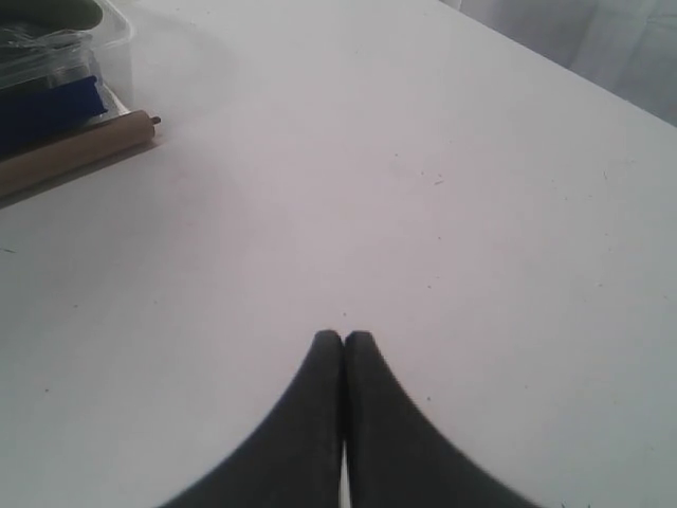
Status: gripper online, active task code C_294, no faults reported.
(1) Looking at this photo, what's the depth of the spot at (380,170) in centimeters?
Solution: 45.3 centimetres
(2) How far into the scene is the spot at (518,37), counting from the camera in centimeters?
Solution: 79.8 centimetres
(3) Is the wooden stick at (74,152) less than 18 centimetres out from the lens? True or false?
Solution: False
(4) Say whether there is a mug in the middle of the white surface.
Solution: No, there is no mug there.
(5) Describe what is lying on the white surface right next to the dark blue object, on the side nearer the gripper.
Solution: A brown cylinder
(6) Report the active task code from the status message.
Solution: The active task code is C_294.
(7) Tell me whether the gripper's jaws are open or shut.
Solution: Shut
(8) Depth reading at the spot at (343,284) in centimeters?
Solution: 35.7 centimetres
